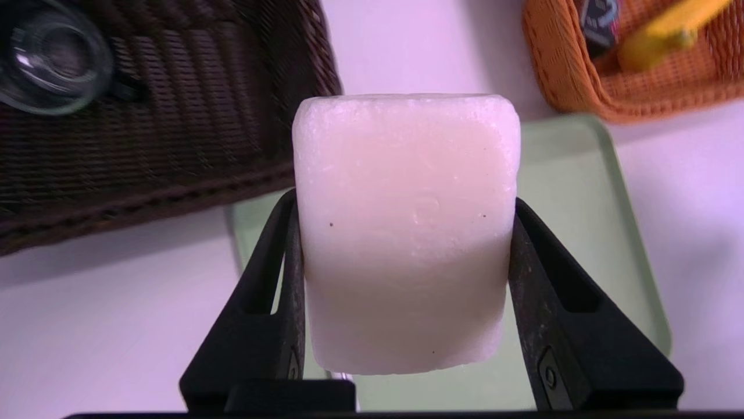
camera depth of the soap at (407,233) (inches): 4.3
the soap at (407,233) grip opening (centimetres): 6.4
